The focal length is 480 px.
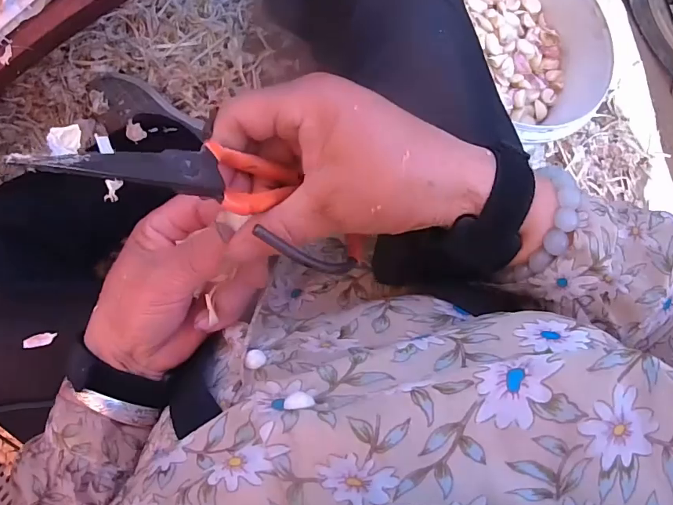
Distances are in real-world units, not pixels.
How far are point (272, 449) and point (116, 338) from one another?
0.13 m

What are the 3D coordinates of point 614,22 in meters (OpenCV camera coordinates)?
(0.558, -0.483, 0.784)

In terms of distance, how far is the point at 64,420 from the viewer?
0.23 m

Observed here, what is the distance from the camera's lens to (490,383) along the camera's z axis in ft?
0.48

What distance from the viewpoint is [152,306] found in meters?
0.23

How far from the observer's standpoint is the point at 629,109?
78.8cm

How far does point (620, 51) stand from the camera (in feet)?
2.59

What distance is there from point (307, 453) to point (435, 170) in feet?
0.40

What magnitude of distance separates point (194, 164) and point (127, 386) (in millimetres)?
138

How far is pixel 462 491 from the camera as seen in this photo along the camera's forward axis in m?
0.14

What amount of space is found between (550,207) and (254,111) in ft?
0.46

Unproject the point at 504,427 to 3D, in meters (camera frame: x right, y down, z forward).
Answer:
(0.055, 0.056, 0.143)

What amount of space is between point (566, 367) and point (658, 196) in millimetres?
885

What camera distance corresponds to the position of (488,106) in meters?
0.36

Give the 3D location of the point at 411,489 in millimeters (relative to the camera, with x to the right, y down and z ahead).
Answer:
(25, 77, 143)

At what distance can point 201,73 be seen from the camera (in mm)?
637

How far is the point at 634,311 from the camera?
20.0 cm
